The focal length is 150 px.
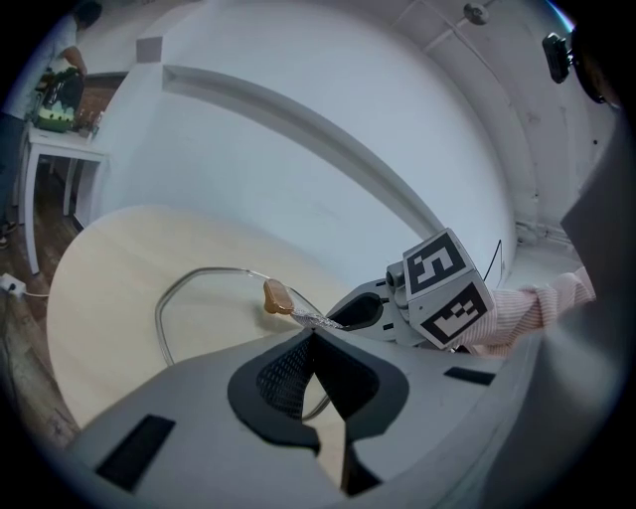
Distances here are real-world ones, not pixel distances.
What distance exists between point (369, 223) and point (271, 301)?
3.235 feet

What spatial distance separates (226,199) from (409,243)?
1412 mm

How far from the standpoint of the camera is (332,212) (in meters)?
0.970

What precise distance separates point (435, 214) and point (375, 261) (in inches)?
23.90

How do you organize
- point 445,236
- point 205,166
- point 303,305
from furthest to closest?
1. point 205,166
2. point 303,305
3. point 445,236

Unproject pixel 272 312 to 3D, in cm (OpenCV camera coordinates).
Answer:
(-6.1, 8.7, 20.0)

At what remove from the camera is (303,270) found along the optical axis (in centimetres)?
61.2

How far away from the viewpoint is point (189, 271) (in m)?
0.233

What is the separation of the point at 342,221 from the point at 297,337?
3.166 ft

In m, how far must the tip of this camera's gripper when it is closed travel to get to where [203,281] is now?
0.243

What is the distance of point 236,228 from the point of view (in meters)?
0.678

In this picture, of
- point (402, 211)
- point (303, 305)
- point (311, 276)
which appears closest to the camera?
point (303, 305)

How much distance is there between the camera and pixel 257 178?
836 mm

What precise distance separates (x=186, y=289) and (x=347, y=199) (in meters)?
0.968

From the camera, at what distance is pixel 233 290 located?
0.865 ft

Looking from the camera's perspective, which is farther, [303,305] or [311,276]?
[311,276]

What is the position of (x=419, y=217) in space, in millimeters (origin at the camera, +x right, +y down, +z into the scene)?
(870, -290, 1090)

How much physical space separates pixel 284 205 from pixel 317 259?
431 millimetres

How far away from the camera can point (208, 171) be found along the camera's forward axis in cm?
76.5

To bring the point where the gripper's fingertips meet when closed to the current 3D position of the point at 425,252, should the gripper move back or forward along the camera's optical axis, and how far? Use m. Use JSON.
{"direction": "forward", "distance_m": 0.021}

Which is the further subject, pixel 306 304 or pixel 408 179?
pixel 408 179

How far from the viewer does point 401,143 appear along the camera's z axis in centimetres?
76.7

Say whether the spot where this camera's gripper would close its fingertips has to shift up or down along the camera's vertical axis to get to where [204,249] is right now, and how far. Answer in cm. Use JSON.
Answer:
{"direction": "up", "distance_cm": 6.1}

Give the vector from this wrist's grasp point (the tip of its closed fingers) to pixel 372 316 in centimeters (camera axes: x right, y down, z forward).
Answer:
(7.2, 3.9, 8.6)

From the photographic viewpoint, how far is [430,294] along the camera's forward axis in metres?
0.096

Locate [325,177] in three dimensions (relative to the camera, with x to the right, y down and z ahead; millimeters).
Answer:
(62, -478, 902)
